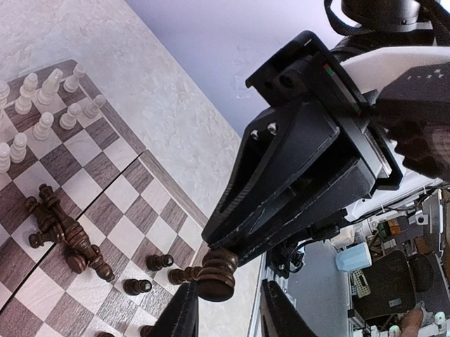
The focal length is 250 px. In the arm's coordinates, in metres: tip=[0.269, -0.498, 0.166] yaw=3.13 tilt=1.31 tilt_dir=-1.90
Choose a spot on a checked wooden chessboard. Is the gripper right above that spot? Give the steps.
Checked wooden chessboard: at (133, 213)
Going straight down, the gripper lands at: (228, 291)
Gap right in the image ~ 0.013 m (measured in the arm's xy plane; from this camera angle, the point appears left of the landing spot)
Gap up in the image ~ 0.093 m
Image right, in the arm's axes = (cos(yaw), sin(yaw)) = (cos(3.13), sin(3.13)) = (-1.000, 0.012)
Image up, in the arm's axes = (-sin(yaw), cos(yaw)) = (-0.012, -1.000)
Move = gap right * image right + gap up * image up = 0.013 * (-1.000, 0.012) + 0.093 * (-0.012, -1.000) = (-0.014, -0.093) m
New position = tip + move = (0.269, -0.498) + (-0.014, -0.093) = (0.255, -0.591) m
Length of the move = sqrt((-0.014)**2 + (-0.093)**2) = 0.094 m
Lined up (within 0.02 m)? 0.094 >= 0.02, so no
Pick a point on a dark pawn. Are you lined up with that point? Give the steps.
Dark pawn: at (133, 287)
Going straight down, the gripper lands at: (228, 291)
Gap right in the image ~ 0.021 m (measured in the arm's xy plane; from this camera angle, the point appears left of the landing spot)
Gap up in the image ~ 0.021 m
Image right, in the arm's axes = (cos(yaw), sin(yaw)) = (cos(3.13), sin(3.13)) = (-1.000, 0.012)
Image up, in the arm's axes = (-sin(yaw), cos(yaw)) = (-0.012, -1.000)
Move = gap right * image right + gap up * image up = 0.021 * (-1.000, 0.012) + 0.021 * (-0.012, -1.000) = (-0.021, -0.021) m
New position = tip + move = (0.269, -0.498) + (-0.021, -0.021) = (0.248, -0.519) m
Length of the move = sqrt((-0.021)**2 + (-0.021)**2) = 0.030 m
Lined up (within 0.02 m)? 0.030 >= 0.02, so no
